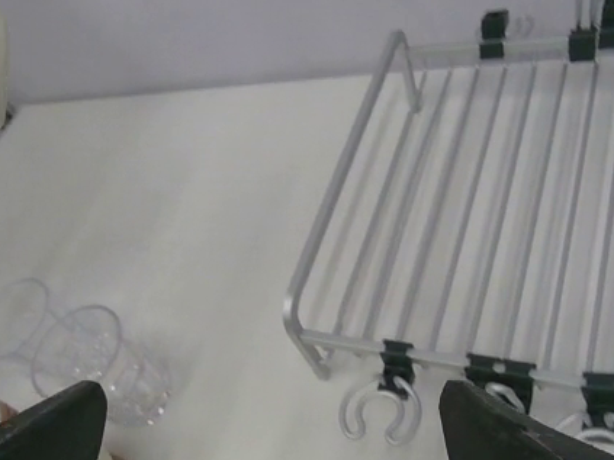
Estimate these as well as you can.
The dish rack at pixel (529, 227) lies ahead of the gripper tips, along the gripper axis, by 26 centimeters.
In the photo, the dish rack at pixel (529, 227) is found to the right of the gripper.
